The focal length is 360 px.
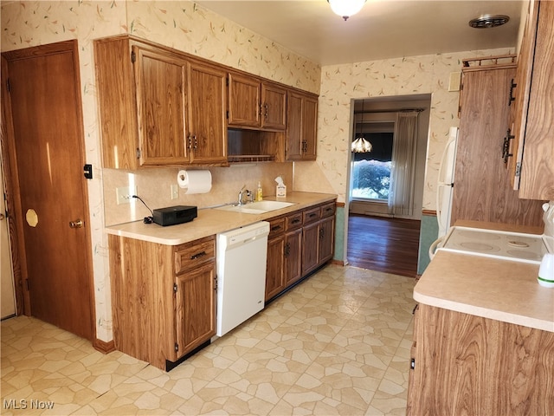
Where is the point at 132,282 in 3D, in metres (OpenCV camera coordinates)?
(-0.99, 0.51, 2.45)

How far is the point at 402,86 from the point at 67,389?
4162mm

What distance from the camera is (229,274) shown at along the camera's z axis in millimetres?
2676

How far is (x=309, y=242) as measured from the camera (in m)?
3.99

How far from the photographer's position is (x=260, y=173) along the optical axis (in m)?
4.12

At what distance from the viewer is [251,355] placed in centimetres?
260

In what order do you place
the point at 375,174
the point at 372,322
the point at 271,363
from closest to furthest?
the point at 271,363 → the point at 372,322 → the point at 375,174

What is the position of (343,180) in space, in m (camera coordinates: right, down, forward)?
(0.84, -0.35, 4.54)

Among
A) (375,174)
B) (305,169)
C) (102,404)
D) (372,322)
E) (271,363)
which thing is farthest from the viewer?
(375,174)

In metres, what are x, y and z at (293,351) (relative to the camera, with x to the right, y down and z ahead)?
(0.13, 1.07, 2.67)

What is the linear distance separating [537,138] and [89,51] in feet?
8.30

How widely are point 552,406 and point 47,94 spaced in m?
3.34

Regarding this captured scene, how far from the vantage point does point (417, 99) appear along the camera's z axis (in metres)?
7.48

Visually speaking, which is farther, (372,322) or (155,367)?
(372,322)

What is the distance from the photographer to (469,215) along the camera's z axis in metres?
3.04

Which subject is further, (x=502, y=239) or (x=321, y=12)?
(x=321, y=12)

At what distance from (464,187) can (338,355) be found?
1.74 meters

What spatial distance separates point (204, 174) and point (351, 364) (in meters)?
1.84

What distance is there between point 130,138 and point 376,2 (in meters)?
1.97

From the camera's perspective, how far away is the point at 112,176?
2.47 m

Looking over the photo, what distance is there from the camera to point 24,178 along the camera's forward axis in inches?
114

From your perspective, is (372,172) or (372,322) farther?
(372,172)

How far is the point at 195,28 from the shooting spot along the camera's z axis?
8.80 feet
